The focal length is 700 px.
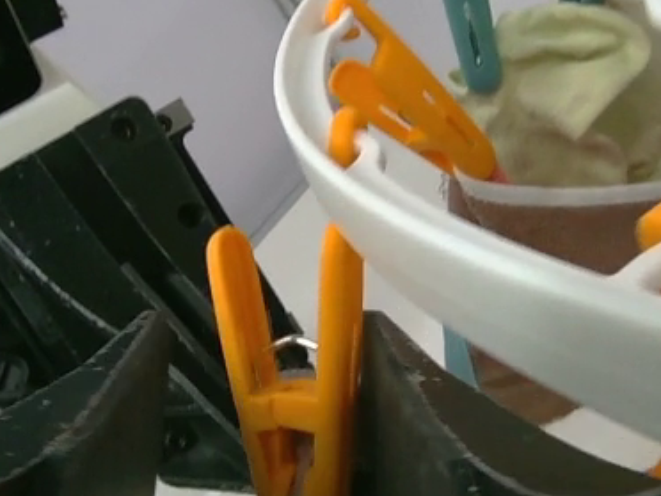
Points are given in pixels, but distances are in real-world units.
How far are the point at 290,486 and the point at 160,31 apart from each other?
81.6 cm

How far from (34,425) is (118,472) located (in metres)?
0.017

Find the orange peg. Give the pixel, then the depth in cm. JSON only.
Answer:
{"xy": [292, 456], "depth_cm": 13.6}

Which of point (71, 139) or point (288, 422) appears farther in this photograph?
point (71, 139)

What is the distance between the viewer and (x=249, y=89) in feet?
3.151

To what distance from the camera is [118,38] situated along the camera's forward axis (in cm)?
82.5

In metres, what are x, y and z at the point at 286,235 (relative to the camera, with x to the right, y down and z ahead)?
(-0.058, -0.017, 0.908)

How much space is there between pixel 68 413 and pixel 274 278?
0.778m

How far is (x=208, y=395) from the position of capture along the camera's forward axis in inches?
6.30

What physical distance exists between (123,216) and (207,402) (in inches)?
2.13

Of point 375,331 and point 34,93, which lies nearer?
point 375,331

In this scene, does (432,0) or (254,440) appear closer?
(254,440)

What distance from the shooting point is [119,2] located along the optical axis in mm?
814

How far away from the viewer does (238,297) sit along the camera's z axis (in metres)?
0.127

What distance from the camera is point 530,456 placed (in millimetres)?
78

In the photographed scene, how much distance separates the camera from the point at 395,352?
0.117 meters

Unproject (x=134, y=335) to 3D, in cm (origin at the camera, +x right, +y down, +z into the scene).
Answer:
(-3.5, 1.5, 12.1)

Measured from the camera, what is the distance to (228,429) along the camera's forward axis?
0.533ft
